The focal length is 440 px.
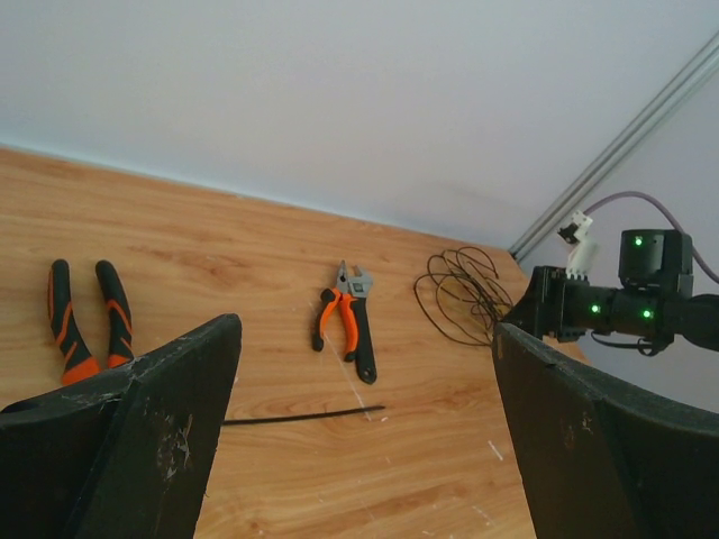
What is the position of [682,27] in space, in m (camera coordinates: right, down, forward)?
(0.524, -0.408, 0.719)

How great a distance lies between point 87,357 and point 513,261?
833mm

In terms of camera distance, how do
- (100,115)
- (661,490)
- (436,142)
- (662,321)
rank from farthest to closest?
(436,142) > (100,115) > (662,321) > (661,490)

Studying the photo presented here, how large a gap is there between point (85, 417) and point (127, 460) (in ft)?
0.055

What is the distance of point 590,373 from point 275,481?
0.338 metres

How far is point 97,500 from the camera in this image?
0.238ft

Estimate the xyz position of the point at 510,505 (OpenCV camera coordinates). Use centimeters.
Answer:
(15.9, 25.7, 48.0)

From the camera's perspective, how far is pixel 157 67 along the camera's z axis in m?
0.485

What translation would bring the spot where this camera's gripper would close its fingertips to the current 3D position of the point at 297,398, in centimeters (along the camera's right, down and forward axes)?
(-6.8, 10.6, 28.9)

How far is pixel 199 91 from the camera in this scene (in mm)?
520

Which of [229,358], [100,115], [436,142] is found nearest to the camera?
[229,358]

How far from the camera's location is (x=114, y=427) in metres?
0.077

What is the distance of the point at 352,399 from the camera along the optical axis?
1.556 feet

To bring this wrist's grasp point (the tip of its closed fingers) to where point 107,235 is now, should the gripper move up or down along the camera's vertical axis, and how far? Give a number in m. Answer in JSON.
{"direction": "up", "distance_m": 0.059}

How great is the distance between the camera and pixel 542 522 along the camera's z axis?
10.5 cm

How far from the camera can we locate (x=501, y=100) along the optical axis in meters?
0.695

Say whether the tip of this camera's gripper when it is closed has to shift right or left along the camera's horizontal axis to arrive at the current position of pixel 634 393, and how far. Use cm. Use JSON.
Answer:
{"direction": "right", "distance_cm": 5.4}

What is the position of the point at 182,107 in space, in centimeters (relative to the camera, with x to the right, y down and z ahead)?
(-22.3, -20.2, 52.8)

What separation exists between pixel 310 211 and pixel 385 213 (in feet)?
0.537

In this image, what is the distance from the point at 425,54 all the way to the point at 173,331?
1.545ft

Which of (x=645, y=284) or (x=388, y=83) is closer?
(x=645, y=284)

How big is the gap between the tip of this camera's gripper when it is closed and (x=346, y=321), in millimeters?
388

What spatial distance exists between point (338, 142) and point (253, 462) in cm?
45.0

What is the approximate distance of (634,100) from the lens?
80.7 centimetres

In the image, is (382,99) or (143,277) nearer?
(143,277)

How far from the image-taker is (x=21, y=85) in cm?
45.4
